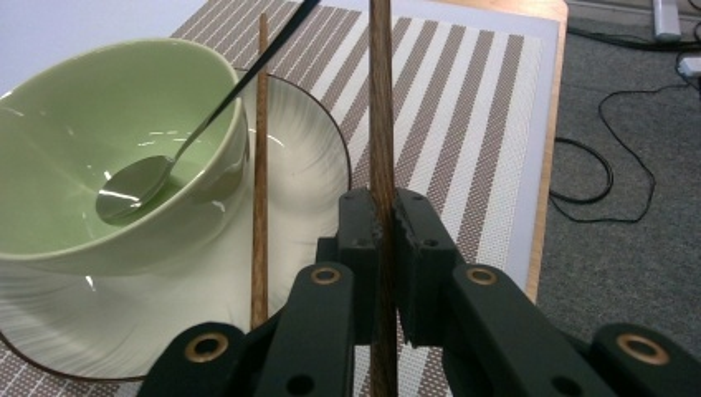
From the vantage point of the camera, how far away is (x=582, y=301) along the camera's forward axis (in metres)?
0.798

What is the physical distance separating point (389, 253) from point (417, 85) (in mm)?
196

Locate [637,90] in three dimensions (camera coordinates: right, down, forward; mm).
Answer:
(919, -342, 1136)

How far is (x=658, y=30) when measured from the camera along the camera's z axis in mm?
1251

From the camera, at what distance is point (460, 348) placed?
0.225 feet

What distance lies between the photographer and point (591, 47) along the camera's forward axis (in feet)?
4.154

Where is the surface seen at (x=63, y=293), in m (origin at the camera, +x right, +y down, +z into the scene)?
(-0.139, 0.047, 0.173)

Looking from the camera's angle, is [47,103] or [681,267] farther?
[681,267]

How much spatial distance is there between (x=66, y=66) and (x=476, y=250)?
226 millimetres

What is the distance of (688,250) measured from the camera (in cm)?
83.9

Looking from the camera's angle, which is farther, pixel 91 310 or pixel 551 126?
pixel 551 126

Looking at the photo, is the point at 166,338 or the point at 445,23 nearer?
the point at 166,338

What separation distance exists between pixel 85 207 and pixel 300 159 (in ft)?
0.385

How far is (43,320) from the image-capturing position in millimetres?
159

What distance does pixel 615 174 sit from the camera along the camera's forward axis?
38.35 inches

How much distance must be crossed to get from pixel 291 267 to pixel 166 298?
0.063 m

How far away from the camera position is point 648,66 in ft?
3.904

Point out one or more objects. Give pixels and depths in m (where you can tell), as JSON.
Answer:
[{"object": "spoon", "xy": [136, 189], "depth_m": 0.189}, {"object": "green bowl", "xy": [106, 141], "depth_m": 0.199}, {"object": "chopstick", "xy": [381, 106]}, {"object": "saucer", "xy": [306, 149], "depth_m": 0.212}]
